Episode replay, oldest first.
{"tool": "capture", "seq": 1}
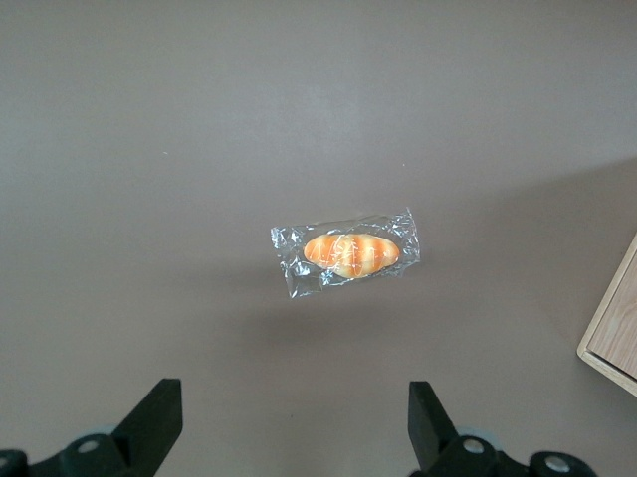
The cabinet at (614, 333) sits 522 mm from the camera.
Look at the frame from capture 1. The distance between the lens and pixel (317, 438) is 572 mm.
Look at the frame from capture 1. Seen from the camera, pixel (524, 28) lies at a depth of 498 mm.
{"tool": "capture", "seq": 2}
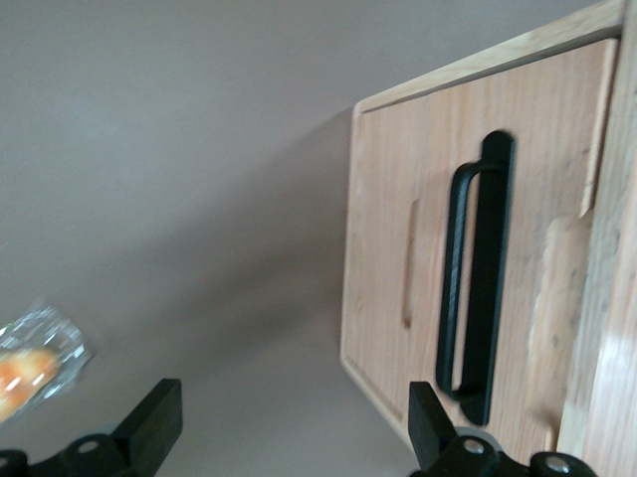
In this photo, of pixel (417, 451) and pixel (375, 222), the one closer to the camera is pixel (417, 451).
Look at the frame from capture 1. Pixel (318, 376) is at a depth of 556 mm.
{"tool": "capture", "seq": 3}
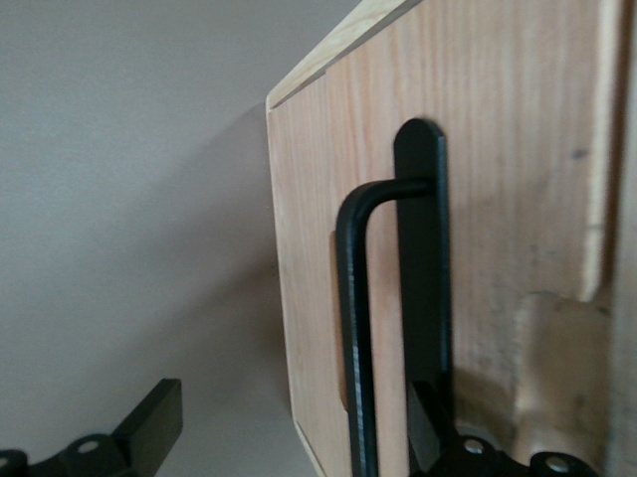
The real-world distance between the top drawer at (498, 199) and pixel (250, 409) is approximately 346 mm.
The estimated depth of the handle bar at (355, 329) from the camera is 133 mm.
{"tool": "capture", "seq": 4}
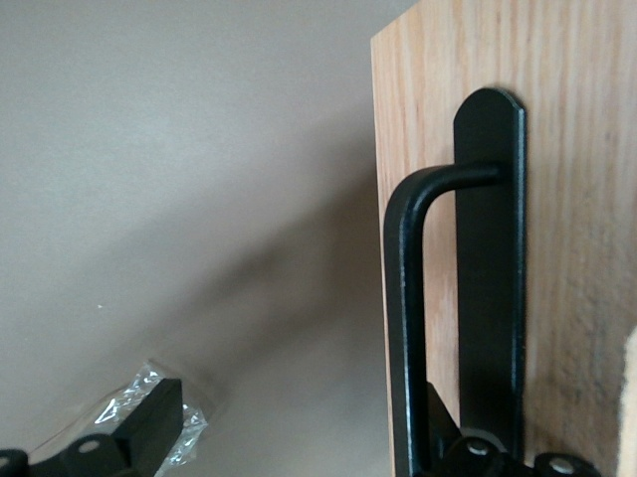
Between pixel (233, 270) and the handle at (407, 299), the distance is 252 mm.
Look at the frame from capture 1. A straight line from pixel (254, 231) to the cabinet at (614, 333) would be 509 mm long.
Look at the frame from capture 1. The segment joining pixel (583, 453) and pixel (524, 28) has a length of 633 mm.
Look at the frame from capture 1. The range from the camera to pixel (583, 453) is 599 mm.
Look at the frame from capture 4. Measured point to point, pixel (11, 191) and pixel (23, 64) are 89 mm apart.
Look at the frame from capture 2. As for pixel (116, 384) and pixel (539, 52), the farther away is pixel (116, 384).
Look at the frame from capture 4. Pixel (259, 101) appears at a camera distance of 313 mm.
